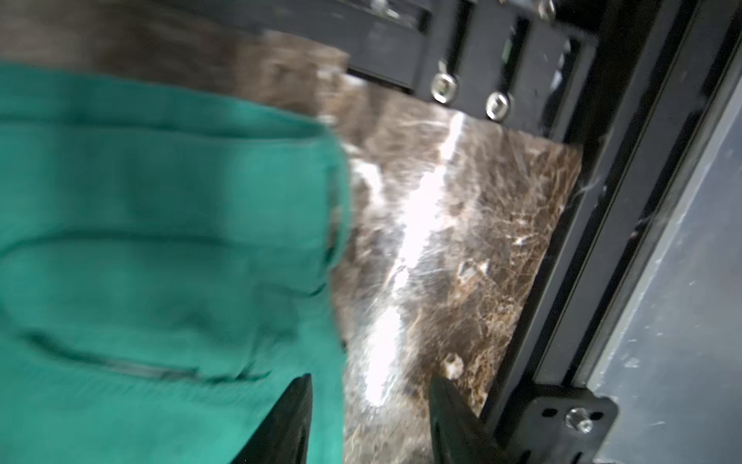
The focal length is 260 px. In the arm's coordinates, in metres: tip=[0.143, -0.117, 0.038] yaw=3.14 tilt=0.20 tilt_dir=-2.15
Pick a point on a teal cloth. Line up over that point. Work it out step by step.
Teal cloth: pixel (174, 197)
Spot straight below the gripper: (361, 324)
Error right in the image ~ -0.071 m
Error up in the image ~ 0.061 m
Image right, in the arm's axes = (cos(yaw), sin(yaw)) = (cos(3.14), sin(3.14)) = (-1.000, 0.002)
Image up, in the arm's axes = (-sin(yaw), cos(yaw)) = (-0.002, -1.000)
Move = error right * image right + error up * image up = -0.071 * (-1.000, 0.002) + 0.061 * (-0.002, -1.000) = (0.071, -0.061) m
New position = tip + move = (0.143, -0.117) + (0.071, -0.061) = (0.214, -0.178) m
Distance to move = sqrt(0.071**2 + (-0.061)**2) = 0.094 m
Already lined up (within 0.02 m)? 0.094 >= 0.02, so no
